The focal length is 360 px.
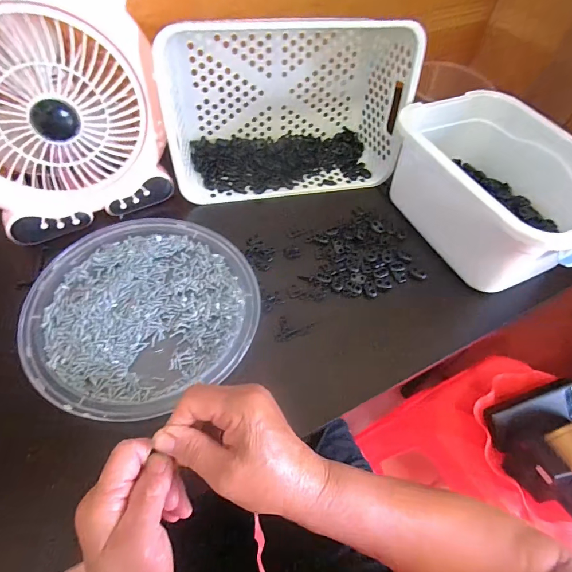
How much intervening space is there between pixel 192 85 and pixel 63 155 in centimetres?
20.2

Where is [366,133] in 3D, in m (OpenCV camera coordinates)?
(0.128, -0.241, 0.578)

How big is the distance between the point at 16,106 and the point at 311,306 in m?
0.35

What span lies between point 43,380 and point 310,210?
0.37 meters

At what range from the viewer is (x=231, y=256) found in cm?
44.5

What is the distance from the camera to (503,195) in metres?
0.51

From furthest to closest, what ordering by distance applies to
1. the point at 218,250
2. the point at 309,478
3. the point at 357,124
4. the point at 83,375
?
the point at 357,124 → the point at 218,250 → the point at 83,375 → the point at 309,478

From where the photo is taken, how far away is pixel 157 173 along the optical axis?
47.4 centimetres

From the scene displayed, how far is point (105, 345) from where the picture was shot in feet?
1.22

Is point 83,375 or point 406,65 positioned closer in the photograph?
point 83,375

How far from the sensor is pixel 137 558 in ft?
0.71

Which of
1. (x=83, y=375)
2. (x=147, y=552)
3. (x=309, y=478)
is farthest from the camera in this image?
(x=83, y=375)

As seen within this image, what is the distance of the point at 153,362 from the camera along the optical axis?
371mm

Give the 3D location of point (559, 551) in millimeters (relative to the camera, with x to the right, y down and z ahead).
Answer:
(201, 196, 269)

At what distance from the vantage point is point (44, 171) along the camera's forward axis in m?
0.41

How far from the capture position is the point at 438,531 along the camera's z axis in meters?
0.28

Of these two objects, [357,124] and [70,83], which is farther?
[357,124]

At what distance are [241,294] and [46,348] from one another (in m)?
0.20

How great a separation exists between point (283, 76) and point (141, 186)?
0.26 m

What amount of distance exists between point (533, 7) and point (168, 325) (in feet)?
3.03

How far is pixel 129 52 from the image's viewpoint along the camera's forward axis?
37.8 cm

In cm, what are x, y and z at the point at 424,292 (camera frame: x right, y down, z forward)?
(17.0, 0.7, 44.7)

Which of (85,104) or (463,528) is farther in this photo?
(85,104)
